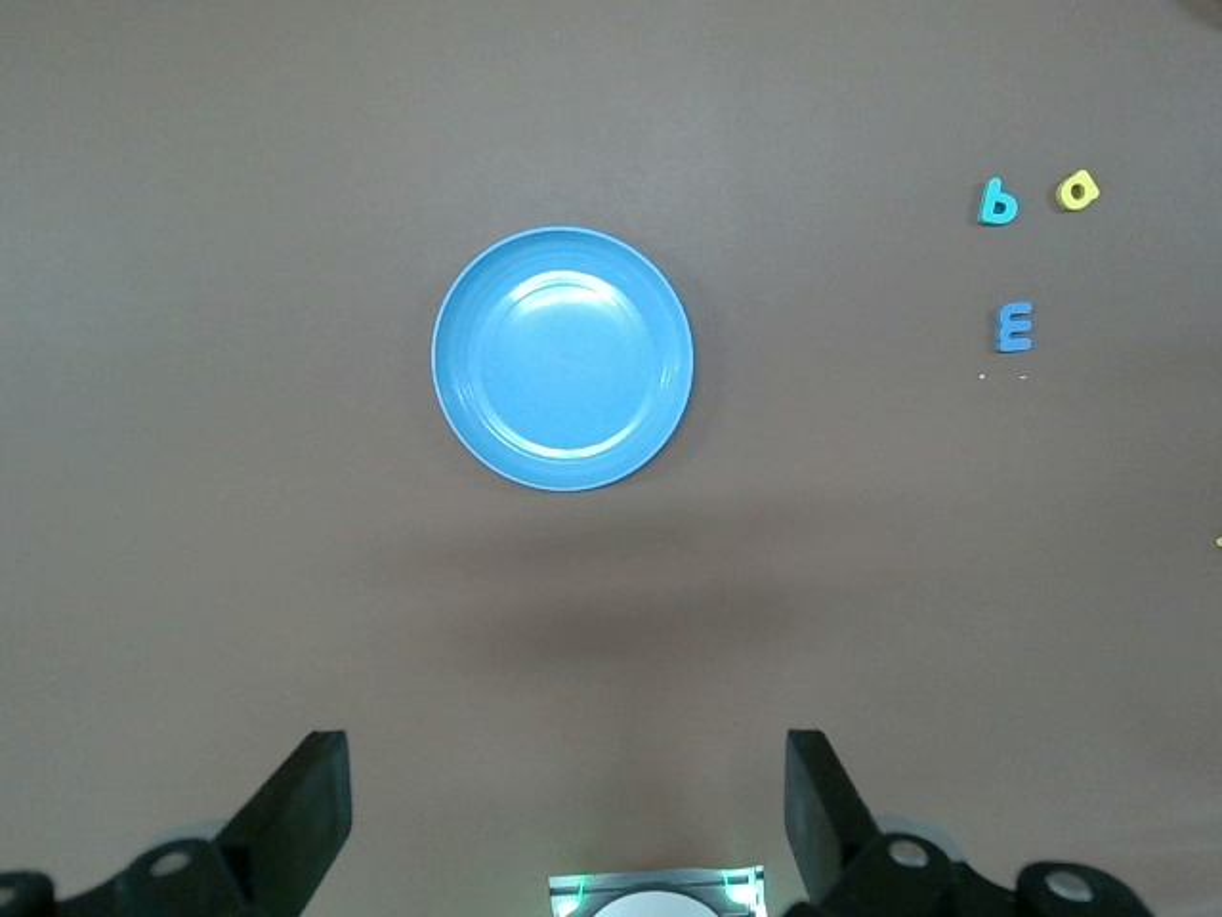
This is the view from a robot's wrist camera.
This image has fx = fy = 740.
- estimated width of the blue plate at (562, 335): 20 centimeters
